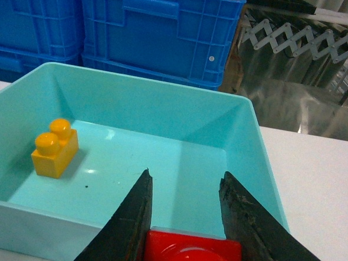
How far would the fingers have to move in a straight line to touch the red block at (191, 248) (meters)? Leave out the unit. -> 0.033
